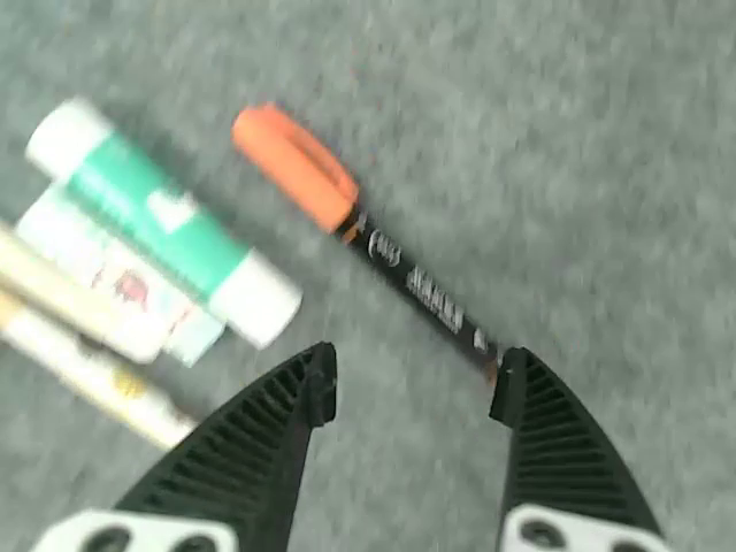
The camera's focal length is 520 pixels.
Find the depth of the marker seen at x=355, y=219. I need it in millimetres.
166 mm
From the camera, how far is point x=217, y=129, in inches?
6 in
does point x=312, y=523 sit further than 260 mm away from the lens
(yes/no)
no
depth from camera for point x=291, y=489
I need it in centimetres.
10 cm
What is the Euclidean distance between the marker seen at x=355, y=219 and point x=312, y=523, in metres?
0.11 m
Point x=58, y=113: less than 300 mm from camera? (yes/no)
yes
